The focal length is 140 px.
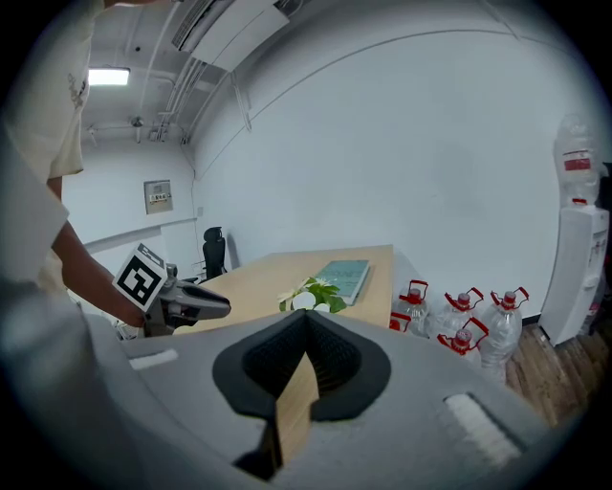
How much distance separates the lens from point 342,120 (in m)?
0.734

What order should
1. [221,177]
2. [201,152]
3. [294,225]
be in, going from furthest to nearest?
[201,152]
[221,177]
[294,225]

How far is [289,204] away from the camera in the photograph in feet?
3.657

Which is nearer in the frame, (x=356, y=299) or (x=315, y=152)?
(x=356, y=299)

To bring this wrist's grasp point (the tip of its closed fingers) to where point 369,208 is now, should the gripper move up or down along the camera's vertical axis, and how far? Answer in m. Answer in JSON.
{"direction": "up", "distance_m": 0.249}

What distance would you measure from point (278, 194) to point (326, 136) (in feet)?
1.875

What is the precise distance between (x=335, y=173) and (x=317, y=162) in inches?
5.98

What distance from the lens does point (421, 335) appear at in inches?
19.38

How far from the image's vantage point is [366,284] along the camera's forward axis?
1.388 ft

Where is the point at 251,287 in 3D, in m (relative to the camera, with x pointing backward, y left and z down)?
(-0.596, 0.238, 0.201)

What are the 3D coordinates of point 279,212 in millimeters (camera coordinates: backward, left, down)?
(-1187, 216, -239)

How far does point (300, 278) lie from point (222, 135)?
197.0 centimetres

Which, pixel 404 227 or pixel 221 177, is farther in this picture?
pixel 221 177

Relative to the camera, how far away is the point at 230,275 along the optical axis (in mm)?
855

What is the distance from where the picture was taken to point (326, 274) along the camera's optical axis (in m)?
0.498

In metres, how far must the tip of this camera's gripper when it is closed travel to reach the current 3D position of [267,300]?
0.401

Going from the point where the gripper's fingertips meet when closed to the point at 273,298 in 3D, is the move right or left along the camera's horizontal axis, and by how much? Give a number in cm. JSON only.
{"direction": "left", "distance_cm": 10.0}

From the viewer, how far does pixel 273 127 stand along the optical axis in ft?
3.348

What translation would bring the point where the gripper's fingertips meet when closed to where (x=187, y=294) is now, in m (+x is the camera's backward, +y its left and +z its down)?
(-0.091, 0.192, 0.036)

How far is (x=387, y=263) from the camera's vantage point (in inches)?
21.05

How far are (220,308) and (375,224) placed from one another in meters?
0.837

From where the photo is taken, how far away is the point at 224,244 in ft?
5.731

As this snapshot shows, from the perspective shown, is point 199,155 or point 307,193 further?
point 199,155

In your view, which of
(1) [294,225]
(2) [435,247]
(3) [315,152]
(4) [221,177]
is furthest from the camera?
(4) [221,177]

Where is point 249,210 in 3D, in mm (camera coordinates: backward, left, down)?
(-1406, 575, -321)

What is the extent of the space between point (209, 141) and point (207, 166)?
366 mm

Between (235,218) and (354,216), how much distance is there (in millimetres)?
1320
